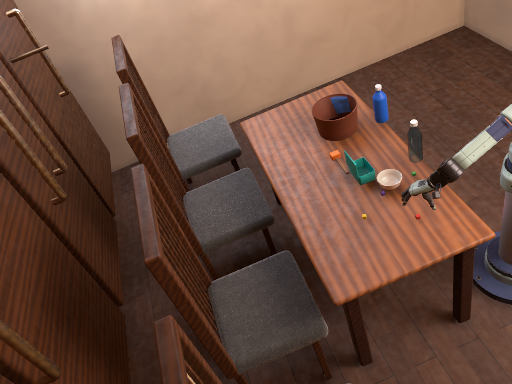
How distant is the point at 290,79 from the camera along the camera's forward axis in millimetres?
4377

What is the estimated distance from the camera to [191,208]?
2.986 m

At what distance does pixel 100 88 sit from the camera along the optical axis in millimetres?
3913

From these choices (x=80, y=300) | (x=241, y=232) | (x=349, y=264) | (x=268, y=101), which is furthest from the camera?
(x=268, y=101)

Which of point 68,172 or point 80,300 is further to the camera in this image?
point 68,172

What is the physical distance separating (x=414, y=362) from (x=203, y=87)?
2.832 m

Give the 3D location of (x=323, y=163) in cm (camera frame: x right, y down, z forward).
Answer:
(37.2, -15.7, 258.1)

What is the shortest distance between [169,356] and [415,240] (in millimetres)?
1244

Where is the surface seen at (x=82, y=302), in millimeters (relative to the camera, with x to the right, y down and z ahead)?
(-857, 546, 2313)

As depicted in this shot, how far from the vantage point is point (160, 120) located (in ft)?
11.670

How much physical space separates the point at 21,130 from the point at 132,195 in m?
1.679

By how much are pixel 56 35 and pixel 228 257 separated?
7.013 feet

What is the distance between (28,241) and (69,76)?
215.7 cm

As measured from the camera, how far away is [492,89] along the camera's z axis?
12.389 feet

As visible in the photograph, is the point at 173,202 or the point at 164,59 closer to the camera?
the point at 173,202

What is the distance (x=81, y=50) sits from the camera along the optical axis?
145.08 inches

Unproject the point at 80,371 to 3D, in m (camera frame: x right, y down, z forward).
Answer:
(-0.751, 0.768, 2.003)

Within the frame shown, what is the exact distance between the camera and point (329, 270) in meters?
2.070

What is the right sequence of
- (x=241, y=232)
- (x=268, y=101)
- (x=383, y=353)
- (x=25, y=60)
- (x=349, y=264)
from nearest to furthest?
(x=349, y=264) < (x=383, y=353) < (x=241, y=232) < (x=25, y=60) < (x=268, y=101)

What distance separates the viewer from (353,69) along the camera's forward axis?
4508mm

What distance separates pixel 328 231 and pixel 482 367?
1.034 m

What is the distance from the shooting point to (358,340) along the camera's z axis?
90.11 inches

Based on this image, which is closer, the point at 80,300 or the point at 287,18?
the point at 80,300
